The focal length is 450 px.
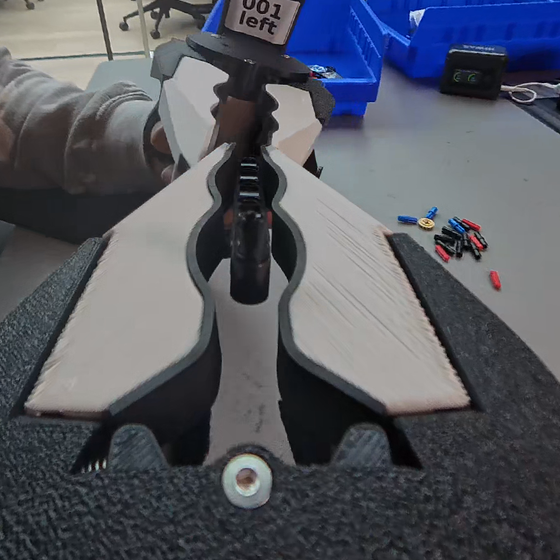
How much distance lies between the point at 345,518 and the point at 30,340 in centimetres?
5.4

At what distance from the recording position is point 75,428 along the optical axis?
0.065 meters

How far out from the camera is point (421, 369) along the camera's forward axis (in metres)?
0.074

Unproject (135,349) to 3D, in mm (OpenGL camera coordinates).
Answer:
(-23, -10, -74)

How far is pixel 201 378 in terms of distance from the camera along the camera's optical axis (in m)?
0.074

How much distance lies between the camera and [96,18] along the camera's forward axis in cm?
337.1

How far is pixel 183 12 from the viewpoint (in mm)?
3380

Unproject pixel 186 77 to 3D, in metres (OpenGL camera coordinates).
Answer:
(-0.041, 0.090, -0.183)

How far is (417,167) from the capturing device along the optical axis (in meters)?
0.456

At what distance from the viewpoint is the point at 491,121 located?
53.3cm

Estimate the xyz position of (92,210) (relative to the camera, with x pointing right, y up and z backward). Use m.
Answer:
(-0.160, 0.061, -0.367)

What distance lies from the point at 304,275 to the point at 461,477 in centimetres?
4.0

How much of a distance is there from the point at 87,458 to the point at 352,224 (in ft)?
0.217

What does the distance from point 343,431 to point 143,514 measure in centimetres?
3.4

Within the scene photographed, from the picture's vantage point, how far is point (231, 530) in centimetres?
5.4

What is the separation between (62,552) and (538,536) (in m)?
0.052

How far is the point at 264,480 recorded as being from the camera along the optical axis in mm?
58
